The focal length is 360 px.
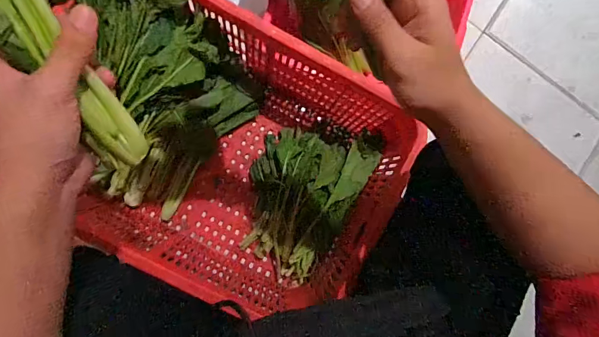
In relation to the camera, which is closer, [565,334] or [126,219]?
[565,334]

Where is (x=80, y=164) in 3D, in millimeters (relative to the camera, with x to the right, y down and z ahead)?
(-167, -3, 277)

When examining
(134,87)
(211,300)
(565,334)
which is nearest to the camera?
(565,334)

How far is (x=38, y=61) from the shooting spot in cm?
24.9

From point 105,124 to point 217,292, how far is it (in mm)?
377

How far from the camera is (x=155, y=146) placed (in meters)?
0.731

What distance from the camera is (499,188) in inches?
12.89

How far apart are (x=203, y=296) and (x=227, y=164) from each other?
32.1cm

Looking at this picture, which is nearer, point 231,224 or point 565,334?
point 565,334

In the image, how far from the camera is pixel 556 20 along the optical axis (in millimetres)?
1001

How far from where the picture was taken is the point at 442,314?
1.756 feet

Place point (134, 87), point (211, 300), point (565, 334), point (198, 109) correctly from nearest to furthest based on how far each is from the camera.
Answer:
1. point (565, 334)
2. point (211, 300)
3. point (134, 87)
4. point (198, 109)

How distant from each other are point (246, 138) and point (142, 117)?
22.0 cm

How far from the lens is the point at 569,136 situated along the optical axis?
0.922 m

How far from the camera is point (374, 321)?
56.6 centimetres

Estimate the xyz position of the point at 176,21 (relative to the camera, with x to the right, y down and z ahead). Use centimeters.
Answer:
(-21.3, -25.4, 62.9)

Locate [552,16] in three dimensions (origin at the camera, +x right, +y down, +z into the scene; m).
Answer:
(0.700, -0.419, 1.003)

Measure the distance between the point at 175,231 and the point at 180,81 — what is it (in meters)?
0.315

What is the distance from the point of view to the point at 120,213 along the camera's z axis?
0.737 m

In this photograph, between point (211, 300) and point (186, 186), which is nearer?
point (211, 300)

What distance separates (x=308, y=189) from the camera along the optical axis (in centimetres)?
70.6

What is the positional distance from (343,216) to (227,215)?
0.865ft

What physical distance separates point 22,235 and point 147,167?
0.511 metres
